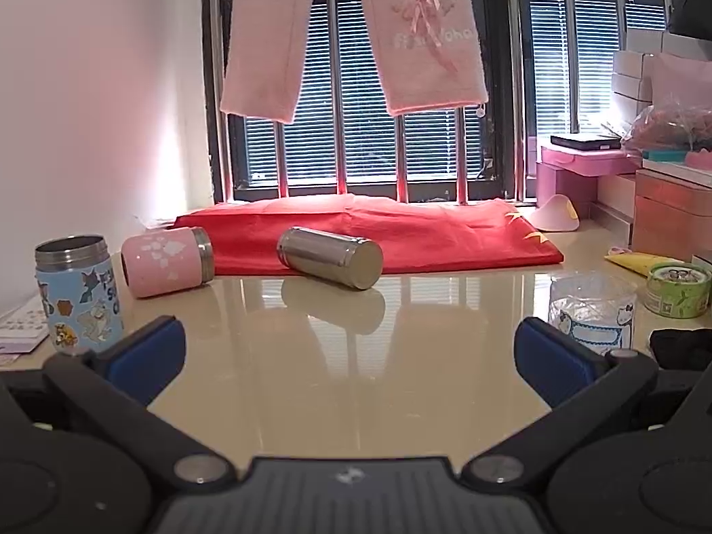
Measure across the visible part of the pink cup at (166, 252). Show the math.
Actual size ≈ 8.5 cm
Opposite edges: (161, 229), (175, 292)
Size in pixels = sqrt((175 - 161)^2 + (292 - 229)^2) = 65 px
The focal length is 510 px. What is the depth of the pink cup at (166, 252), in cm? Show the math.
Depth = focal length * actual size / size in pixels = 510 * 8.5 / 65 = 66.7 cm
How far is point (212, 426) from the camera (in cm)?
35.1
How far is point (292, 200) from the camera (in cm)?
102.9
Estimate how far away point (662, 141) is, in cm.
65.6
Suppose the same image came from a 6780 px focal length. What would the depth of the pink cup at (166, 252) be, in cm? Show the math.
Depth = focal length * actual size / size in pixels = 6780 * 8.5 / 65 = 886.6 cm
